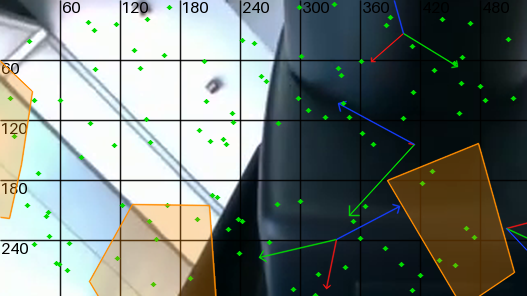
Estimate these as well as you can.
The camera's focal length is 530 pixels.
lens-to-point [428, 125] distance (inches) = 2.4
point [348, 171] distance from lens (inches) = 2.3
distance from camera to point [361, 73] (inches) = 2.5
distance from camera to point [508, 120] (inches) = 2.4
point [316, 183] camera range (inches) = 2.2
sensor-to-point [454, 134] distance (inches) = 2.4
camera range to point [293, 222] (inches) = 2.2
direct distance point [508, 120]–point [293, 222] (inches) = 1.1
